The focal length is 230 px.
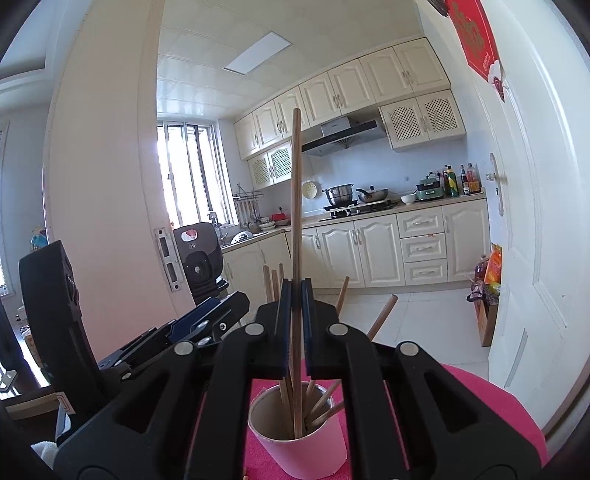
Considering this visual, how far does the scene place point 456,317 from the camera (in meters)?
1.215

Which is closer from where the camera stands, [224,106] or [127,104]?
[127,104]

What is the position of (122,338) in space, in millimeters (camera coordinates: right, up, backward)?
(-342, -217, -307)

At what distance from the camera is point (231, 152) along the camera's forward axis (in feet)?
9.041

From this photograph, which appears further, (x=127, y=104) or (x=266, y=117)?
(x=266, y=117)

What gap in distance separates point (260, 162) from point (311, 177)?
679 millimetres

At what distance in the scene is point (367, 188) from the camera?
2342mm

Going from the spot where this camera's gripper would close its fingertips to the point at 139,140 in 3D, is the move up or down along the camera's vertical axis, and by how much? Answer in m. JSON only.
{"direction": "up", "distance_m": 0.233}

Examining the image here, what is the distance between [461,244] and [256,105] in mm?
2665

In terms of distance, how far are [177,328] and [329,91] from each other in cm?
237.7

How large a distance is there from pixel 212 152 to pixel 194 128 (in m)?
0.411

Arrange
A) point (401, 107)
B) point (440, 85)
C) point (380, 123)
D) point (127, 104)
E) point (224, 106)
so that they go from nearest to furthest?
point (127, 104) < point (440, 85) < point (401, 107) < point (380, 123) < point (224, 106)

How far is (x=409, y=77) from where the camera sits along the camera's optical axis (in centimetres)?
152.5

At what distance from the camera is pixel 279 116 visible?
7.865 ft

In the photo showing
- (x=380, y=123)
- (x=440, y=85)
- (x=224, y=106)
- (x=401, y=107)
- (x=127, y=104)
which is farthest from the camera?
(x=224, y=106)

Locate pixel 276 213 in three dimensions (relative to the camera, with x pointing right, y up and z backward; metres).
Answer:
(-0.288, 0.192, -3.106)

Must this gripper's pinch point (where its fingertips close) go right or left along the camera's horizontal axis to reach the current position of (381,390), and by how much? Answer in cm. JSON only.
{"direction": "right", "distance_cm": 2.2}

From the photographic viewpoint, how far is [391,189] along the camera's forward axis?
2.202m

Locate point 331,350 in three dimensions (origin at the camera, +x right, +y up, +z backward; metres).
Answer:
(0.012, -0.043, -0.070)

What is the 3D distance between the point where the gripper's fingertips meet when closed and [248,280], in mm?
1942

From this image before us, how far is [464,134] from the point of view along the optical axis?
1482 millimetres

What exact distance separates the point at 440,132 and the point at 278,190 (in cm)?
210.5

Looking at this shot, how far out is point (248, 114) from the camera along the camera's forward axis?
103.76 inches

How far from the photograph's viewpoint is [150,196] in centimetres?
41.7

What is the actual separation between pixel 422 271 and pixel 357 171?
1257 mm

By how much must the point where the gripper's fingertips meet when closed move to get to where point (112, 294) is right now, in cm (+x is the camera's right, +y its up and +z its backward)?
(-35.4, -9.2, -18.5)
